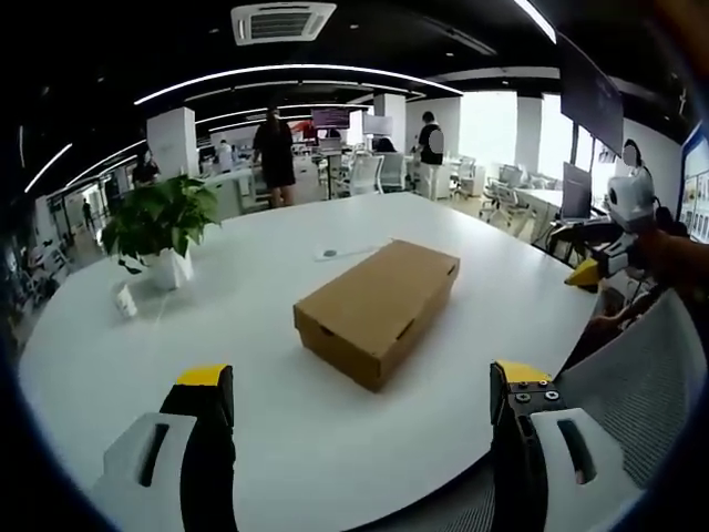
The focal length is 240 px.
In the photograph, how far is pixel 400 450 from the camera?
0.220m

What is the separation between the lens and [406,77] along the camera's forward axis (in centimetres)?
391.9

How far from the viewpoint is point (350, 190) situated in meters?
2.730

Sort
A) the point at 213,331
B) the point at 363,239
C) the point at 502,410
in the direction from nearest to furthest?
the point at 502,410 → the point at 213,331 → the point at 363,239

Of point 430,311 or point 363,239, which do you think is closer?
point 430,311

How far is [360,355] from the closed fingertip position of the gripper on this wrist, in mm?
158

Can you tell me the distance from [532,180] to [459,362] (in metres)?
4.641

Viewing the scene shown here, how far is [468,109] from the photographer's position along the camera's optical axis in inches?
180.53

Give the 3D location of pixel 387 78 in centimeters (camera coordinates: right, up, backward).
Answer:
(62.3, 472.7, -456.1)

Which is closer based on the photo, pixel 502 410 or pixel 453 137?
pixel 502 410

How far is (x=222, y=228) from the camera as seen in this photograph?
896 mm

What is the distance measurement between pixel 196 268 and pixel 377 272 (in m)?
0.577

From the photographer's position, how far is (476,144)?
4.738 meters

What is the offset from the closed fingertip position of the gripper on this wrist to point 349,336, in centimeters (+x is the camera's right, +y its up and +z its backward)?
(-1.4, -3.9, -15.6)

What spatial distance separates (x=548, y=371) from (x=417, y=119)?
772.4 centimetres

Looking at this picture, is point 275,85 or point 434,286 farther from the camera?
point 275,85

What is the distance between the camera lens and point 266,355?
0.353 metres

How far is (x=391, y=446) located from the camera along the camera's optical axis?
0.226 m

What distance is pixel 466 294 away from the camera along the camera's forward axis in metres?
0.496

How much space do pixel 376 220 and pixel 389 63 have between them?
202.84 inches

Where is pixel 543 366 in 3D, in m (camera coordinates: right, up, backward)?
(0.324, -0.184, -0.296)

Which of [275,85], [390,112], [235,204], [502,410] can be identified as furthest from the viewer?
[390,112]

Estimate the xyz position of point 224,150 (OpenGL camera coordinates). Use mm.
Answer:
(-3330, 2733, -4431)

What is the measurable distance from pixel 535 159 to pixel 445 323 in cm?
523.2

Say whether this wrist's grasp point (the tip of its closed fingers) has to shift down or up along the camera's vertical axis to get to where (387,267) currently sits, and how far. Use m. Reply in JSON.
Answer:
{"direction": "up", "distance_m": 0.044}

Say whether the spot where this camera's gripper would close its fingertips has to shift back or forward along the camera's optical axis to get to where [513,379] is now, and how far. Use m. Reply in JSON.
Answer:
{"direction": "back", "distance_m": 0.046}

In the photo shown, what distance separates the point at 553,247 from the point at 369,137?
389.6 cm
